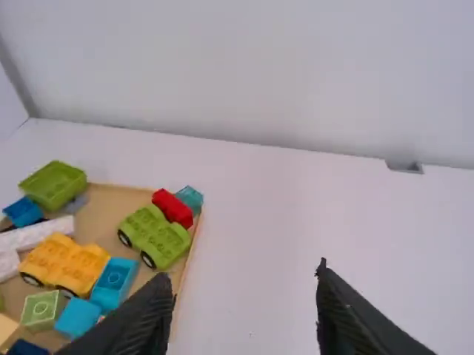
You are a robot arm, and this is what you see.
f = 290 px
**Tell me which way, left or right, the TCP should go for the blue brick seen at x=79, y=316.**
left

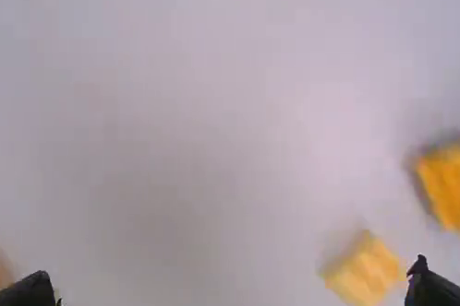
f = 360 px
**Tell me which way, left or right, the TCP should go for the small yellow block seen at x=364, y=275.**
right

